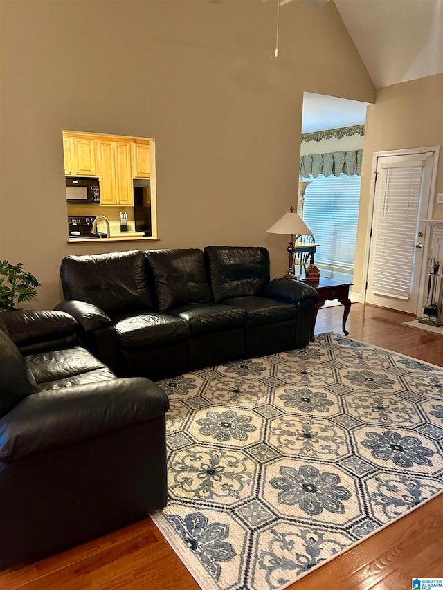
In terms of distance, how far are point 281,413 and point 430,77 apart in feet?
14.6

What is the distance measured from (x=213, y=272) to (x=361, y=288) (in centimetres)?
288

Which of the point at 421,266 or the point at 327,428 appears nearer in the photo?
the point at 327,428

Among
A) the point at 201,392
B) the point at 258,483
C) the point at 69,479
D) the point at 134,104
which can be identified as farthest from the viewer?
the point at 134,104

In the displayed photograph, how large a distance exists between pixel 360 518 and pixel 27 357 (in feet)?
6.65

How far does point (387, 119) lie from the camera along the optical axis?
566 centimetres

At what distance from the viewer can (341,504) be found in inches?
82.0

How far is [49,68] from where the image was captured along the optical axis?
3549 millimetres

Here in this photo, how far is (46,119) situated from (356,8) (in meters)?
3.71

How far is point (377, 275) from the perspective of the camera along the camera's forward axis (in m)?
6.02

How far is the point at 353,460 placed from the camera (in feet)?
7.99

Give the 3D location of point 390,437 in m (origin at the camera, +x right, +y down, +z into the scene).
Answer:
(1.04, 0.87, 2.68)

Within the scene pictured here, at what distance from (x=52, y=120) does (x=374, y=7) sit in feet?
12.2

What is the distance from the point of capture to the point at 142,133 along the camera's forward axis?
4.09 m

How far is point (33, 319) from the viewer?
2.83 metres

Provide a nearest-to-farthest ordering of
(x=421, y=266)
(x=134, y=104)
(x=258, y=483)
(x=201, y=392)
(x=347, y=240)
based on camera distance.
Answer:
(x=258, y=483), (x=201, y=392), (x=134, y=104), (x=421, y=266), (x=347, y=240)

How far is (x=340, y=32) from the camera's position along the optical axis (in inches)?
205

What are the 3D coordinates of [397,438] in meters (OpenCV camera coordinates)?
(1.08, 0.87, 2.67)

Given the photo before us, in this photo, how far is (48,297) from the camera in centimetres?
387

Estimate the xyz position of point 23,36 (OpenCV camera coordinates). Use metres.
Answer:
(-1.54, -2.02, 3.41)

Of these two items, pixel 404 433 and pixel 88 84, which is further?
pixel 88 84

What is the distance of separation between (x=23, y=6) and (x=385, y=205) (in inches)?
179

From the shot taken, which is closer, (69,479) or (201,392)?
(69,479)
